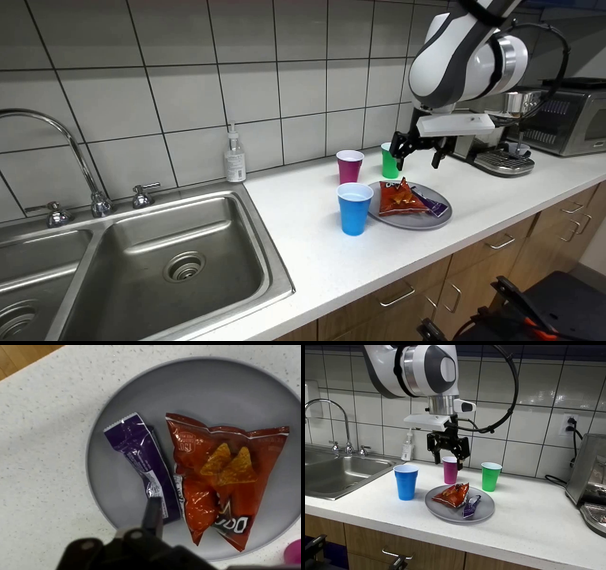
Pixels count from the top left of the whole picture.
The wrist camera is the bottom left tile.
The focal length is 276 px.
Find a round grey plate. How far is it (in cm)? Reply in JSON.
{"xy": [220, 387], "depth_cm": 27.7}
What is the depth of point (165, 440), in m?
0.31
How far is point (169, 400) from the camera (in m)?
0.29
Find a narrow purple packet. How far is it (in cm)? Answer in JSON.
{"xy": [141, 448], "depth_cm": 28.5}
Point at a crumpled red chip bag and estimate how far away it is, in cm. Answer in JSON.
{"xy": [242, 489], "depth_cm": 28.1}
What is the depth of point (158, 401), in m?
0.29
